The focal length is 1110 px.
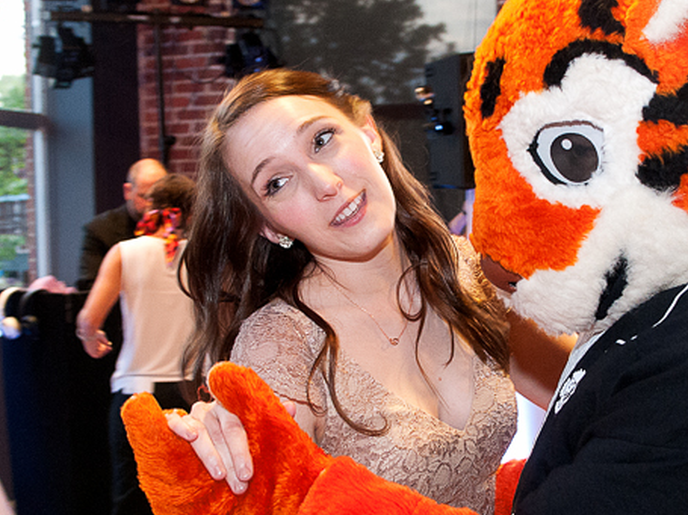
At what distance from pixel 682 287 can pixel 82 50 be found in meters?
5.54

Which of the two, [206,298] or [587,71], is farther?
[206,298]

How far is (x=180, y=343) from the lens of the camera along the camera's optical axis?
3762mm

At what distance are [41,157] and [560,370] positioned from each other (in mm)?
5433

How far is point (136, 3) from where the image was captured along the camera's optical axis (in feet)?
19.8

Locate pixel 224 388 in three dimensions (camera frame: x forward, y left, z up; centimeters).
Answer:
(84, 9, -10)

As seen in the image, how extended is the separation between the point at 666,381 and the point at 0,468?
5325 millimetres

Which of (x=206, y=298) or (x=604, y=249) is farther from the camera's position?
(x=206, y=298)

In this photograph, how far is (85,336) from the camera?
393cm

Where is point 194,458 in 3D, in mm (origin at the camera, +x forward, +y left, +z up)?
(840, 115, -154)

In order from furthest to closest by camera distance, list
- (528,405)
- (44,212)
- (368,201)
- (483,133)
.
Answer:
(44,212) → (528,405) → (368,201) → (483,133)

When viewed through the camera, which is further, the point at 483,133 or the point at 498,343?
the point at 498,343

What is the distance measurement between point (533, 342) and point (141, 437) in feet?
2.08

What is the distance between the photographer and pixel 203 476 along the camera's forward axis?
84 cm

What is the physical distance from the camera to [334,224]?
1291mm

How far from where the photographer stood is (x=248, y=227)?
1428 millimetres

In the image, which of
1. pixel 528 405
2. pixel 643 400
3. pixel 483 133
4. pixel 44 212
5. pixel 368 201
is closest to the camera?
pixel 643 400

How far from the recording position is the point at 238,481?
830 mm

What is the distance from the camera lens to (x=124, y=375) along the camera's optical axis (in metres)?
3.77

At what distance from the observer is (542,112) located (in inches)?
31.9

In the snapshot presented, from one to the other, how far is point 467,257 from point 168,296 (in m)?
2.37

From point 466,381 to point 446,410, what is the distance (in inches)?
1.8

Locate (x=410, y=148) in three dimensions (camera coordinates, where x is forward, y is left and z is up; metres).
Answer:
(6.39, -0.38, 0.62)
